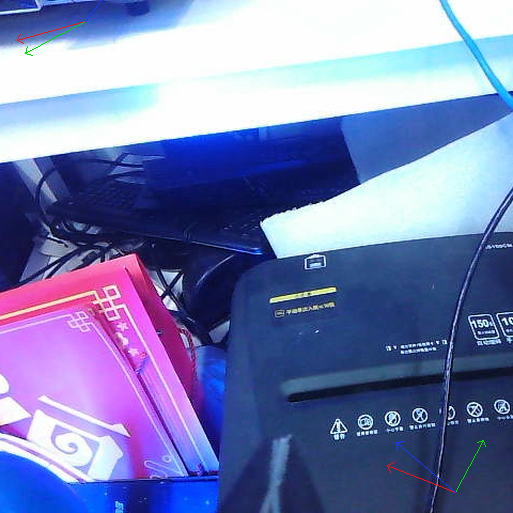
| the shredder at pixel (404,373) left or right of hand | right |
